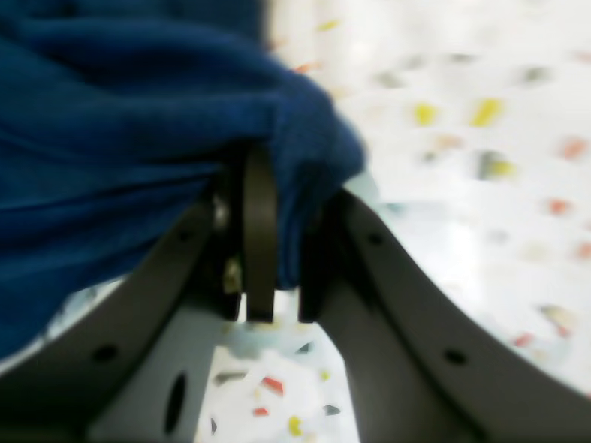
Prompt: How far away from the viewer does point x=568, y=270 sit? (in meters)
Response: 0.188

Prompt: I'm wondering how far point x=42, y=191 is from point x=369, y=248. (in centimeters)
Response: 14.9

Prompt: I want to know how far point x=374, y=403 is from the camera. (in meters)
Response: 0.077

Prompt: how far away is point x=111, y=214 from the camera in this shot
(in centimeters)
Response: 17.2

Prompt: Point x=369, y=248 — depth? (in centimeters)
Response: 8.2

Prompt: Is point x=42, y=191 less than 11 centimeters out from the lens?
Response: no

